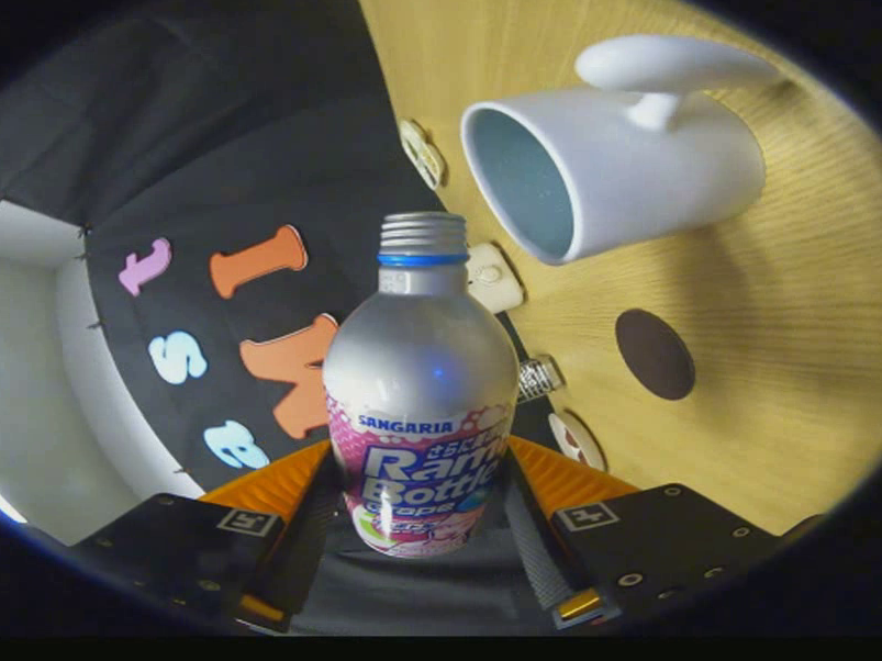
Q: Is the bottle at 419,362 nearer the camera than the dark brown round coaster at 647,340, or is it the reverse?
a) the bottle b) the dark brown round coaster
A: a
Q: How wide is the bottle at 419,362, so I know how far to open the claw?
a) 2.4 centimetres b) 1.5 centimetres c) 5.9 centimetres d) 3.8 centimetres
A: c
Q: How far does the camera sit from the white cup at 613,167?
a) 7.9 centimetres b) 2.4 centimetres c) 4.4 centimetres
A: a
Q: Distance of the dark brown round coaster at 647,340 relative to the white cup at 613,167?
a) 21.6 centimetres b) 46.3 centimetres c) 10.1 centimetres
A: a
